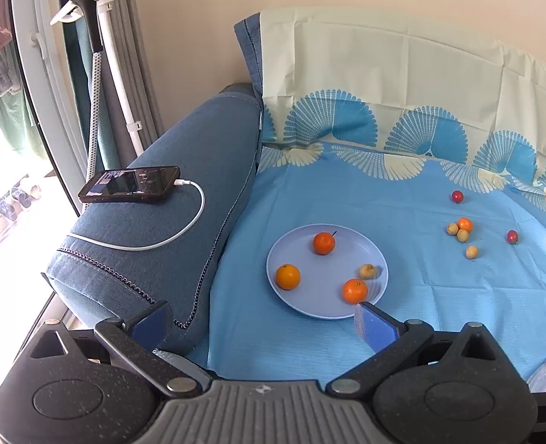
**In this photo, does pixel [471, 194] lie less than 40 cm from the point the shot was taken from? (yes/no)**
no

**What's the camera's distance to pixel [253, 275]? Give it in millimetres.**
420 mm.

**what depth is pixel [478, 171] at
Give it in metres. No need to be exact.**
About 0.60 m from the camera.

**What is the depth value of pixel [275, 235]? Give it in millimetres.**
Estimated at 494 mm.

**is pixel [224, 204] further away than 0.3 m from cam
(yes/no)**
yes

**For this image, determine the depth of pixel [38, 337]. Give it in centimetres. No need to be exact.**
Somewhere near 6 cm.

